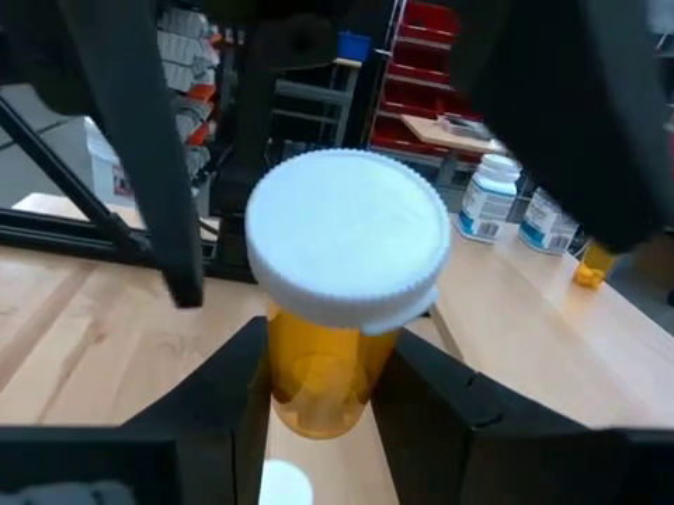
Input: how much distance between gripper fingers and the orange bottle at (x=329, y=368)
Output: about 0.035 metres
